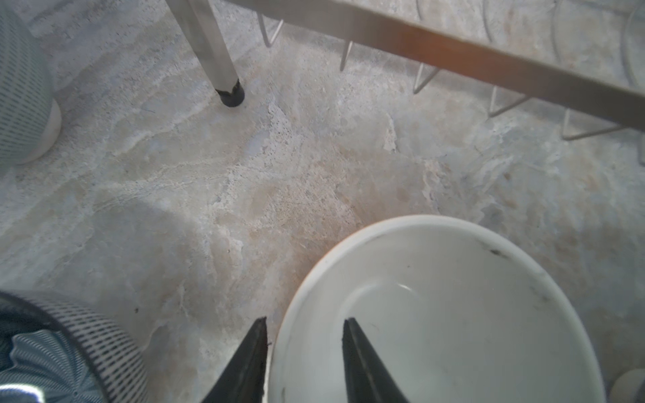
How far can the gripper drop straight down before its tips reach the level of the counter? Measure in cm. 4.1 cm
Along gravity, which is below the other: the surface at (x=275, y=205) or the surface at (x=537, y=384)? the surface at (x=275, y=205)
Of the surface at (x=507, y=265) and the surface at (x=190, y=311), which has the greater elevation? the surface at (x=507, y=265)
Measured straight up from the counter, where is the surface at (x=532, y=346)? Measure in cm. 4.4 cm
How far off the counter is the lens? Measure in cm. 14.2 cm
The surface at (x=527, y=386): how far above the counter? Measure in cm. 3.9 cm
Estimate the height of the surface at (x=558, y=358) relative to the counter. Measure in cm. 4.9 cm
